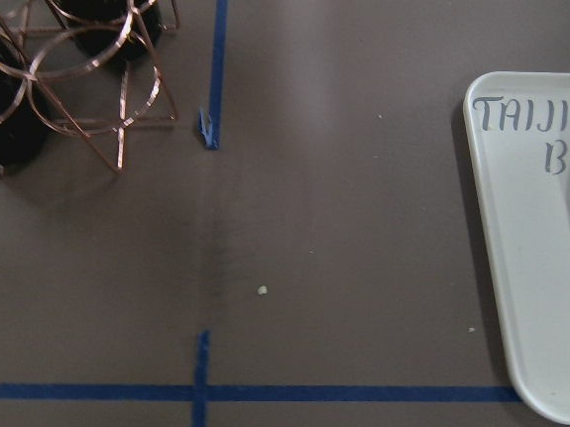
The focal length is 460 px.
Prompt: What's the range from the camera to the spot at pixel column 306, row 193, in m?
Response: 0.350 m

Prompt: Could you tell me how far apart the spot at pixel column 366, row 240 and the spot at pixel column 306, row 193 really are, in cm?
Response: 5.7 cm

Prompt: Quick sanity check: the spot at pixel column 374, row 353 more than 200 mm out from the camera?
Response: yep

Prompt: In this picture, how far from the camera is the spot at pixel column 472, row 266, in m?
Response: 0.332 m

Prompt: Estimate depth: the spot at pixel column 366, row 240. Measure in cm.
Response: 33.8 cm

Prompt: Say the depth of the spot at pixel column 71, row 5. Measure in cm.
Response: 33.3 cm

